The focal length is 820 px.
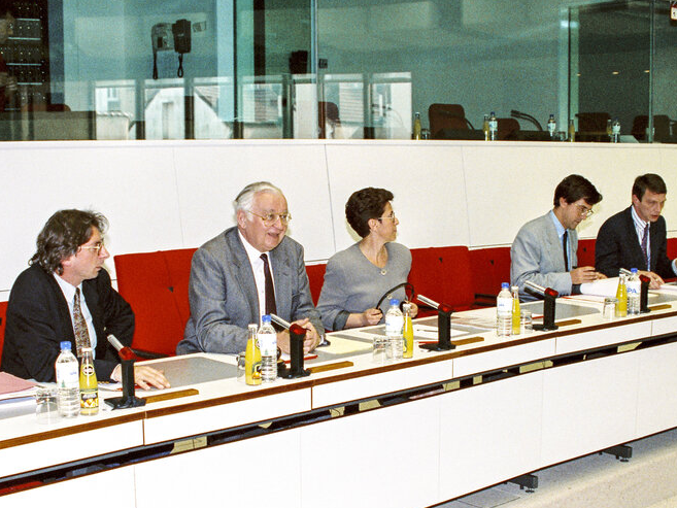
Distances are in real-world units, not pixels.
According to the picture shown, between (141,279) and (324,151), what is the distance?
176 centimetres

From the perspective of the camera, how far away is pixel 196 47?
497cm

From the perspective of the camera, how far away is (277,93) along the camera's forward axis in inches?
212

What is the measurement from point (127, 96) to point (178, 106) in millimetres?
329

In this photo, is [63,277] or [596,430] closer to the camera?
[63,277]

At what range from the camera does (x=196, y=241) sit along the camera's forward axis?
475 cm

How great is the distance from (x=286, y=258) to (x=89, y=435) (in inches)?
61.9

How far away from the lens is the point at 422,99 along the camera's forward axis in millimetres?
6216

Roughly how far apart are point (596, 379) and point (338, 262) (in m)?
1.29

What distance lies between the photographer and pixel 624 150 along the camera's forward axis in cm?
718

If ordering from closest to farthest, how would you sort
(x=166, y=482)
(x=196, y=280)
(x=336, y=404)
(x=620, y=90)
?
(x=166, y=482)
(x=336, y=404)
(x=196, y=280)
(x=620, y=90)

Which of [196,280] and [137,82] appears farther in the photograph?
[137,82]

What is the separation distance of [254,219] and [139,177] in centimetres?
150

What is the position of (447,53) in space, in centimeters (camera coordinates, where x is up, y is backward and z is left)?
(157, -641, -85)

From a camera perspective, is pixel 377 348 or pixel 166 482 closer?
pixel 166 482

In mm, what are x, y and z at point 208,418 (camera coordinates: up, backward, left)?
(-468, -2335, 369)

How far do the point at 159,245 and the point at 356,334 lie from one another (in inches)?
65.5

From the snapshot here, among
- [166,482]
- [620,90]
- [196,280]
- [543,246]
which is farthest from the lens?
[620,90]

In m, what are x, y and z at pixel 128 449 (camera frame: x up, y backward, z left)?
(-0.52, -2.17, 0.56)

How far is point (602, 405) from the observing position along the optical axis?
3699 mm

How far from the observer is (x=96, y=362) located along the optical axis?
2632 millimetres

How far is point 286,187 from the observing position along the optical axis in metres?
5.14

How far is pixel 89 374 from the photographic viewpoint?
2.16m
